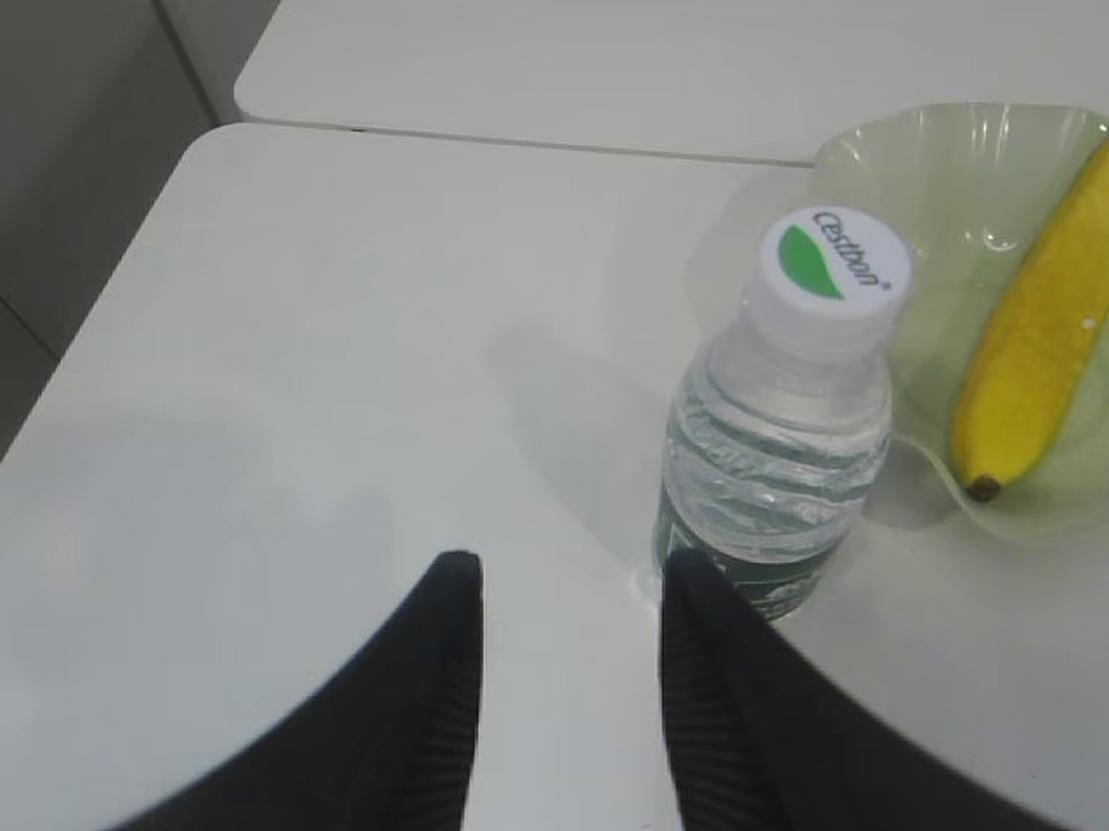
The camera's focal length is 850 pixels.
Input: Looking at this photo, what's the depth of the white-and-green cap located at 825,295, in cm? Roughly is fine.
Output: Close to 17 cm.
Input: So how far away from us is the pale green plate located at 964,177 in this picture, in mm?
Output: Around 396 mm.
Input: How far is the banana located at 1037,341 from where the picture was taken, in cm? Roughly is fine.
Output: 34 cm from the camera.
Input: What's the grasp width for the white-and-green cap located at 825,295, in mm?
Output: Around 29 mm across.
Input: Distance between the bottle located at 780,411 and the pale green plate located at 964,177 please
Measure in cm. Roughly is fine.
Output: About 26 cm apart.
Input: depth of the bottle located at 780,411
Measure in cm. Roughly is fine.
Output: I'd estimate 20 cm.
